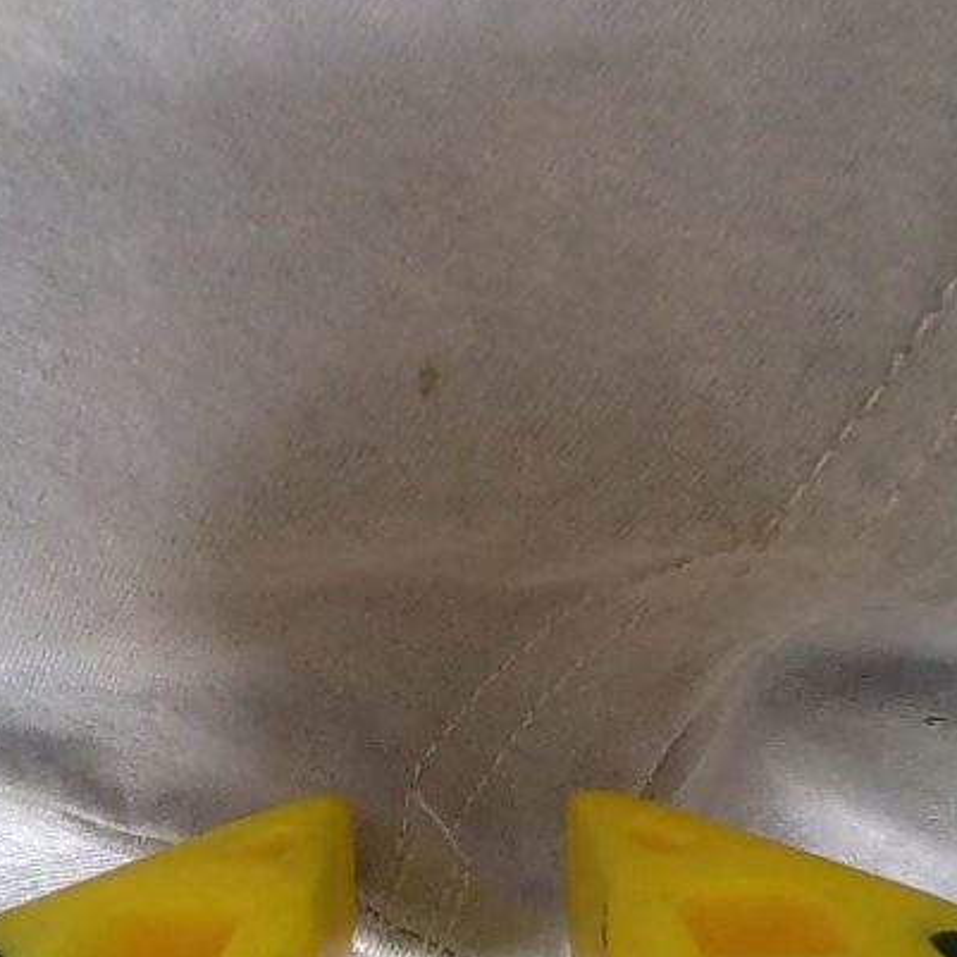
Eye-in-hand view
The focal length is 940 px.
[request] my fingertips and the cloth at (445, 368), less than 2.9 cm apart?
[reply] No
